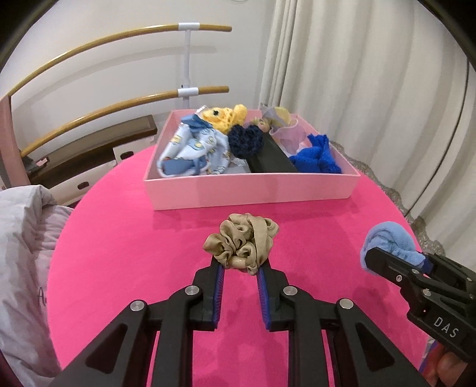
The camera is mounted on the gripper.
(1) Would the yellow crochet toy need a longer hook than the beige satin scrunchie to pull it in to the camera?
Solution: yes
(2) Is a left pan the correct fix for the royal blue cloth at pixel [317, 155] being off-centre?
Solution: no
